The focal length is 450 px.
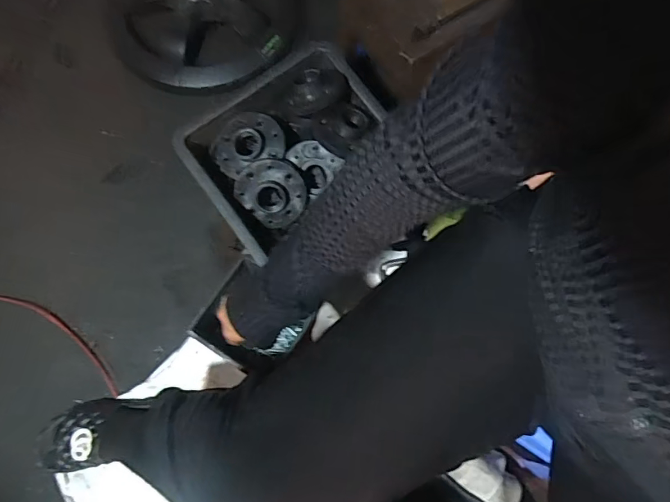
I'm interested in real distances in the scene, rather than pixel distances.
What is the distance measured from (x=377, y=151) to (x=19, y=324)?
2.577ft

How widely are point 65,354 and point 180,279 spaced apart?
25.4 cm

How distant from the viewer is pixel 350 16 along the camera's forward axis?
2.352 feet

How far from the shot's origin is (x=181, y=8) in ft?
2.860

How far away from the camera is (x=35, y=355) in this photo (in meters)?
0.803

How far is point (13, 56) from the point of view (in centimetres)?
90.4

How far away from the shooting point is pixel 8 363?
78.6 centimetres

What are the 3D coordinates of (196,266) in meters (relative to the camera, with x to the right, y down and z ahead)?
(-0.251, 0.028, 0.814)

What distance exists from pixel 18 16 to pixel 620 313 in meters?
1.075

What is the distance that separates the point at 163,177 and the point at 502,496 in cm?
72.1

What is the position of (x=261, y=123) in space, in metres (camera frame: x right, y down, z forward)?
(-0.102, -0.176, 0.620)

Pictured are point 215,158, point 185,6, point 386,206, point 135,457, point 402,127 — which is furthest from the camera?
point 185,6

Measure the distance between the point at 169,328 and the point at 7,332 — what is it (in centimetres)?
28.4

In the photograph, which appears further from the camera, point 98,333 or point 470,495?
point 98,333

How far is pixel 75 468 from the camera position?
27.90 inches

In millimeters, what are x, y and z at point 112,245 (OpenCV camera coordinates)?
(-387, -9, 779)

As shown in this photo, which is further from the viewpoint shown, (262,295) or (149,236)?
(149,236)

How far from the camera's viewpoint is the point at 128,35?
88.4 centimetres

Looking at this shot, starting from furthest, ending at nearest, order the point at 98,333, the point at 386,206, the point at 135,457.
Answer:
the point at 98,333 > the point at 135,457 > the point at 386,206

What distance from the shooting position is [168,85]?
0.873 m

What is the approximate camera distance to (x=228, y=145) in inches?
24.75

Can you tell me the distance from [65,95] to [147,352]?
0.634 metres

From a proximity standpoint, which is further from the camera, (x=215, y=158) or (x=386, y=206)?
(x=215, y=158)
